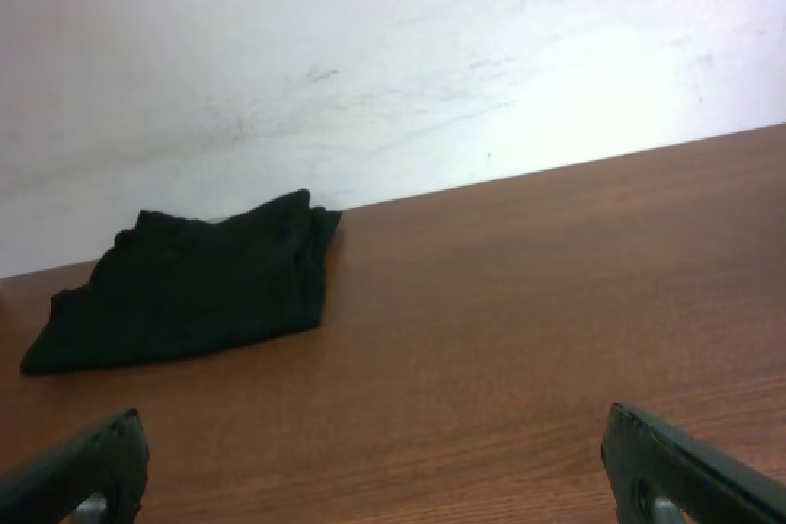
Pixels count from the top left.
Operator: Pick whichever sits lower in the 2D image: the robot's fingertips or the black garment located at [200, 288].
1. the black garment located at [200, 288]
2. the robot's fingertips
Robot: 2
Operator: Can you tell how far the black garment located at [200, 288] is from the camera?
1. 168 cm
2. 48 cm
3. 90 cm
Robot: 2
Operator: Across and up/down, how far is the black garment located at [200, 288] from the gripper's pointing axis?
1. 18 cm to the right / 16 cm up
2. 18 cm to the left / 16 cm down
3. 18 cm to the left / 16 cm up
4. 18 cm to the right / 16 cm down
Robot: 2
